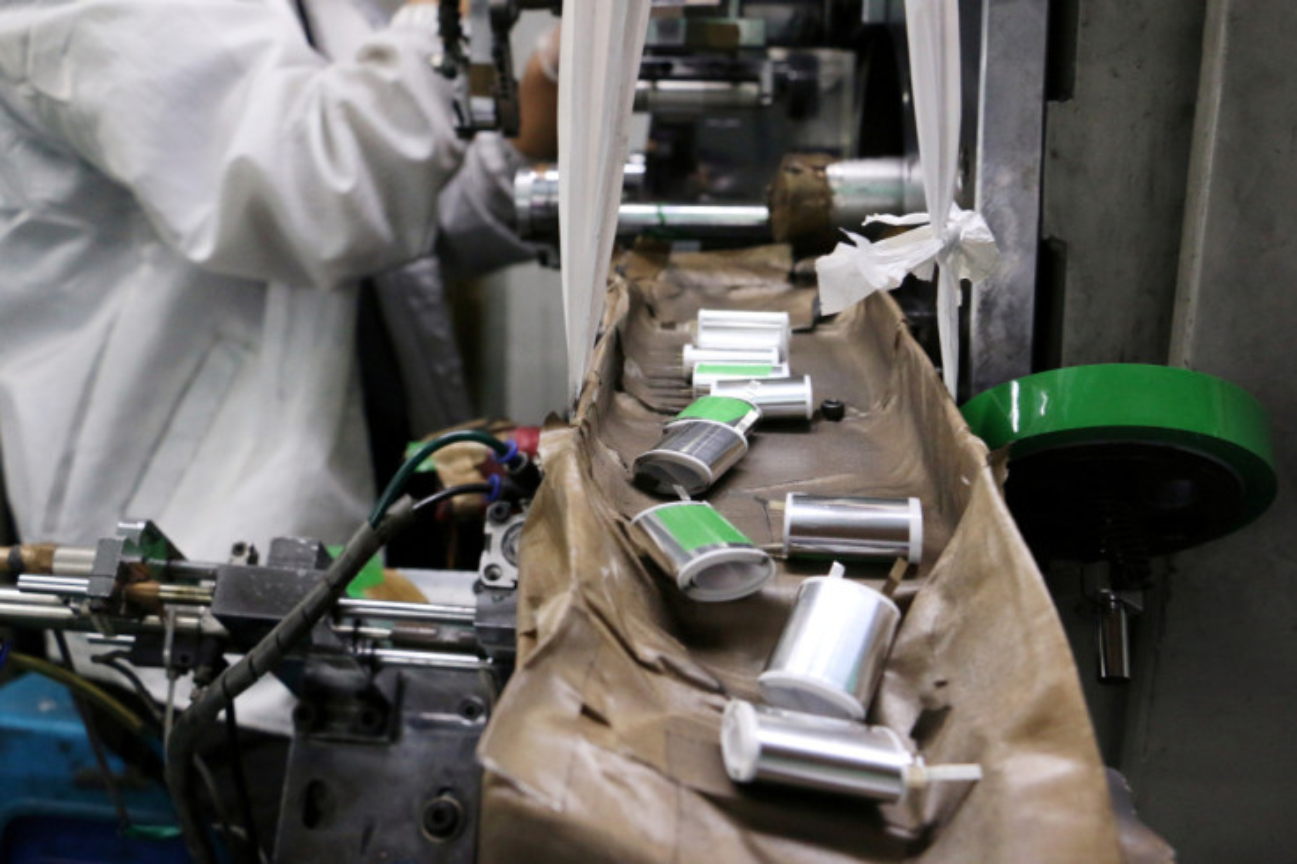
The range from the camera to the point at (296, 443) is 1.144 meters.
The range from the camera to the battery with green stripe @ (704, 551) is 0.546 meters.
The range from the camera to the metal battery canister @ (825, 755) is 0.461 meters.
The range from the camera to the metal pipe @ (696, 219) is 0.993 meters.
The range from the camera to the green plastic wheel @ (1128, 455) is 0.647 meters.
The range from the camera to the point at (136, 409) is 1.131 meters.
